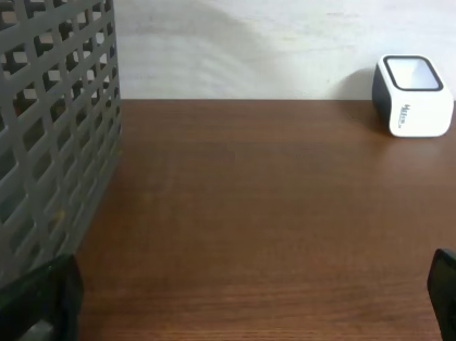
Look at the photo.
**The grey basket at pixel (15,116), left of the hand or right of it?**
Left.

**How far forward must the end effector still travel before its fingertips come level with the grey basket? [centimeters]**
Approximately 10.7 cm.

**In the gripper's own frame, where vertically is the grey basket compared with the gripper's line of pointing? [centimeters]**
Up 0.3 cm.

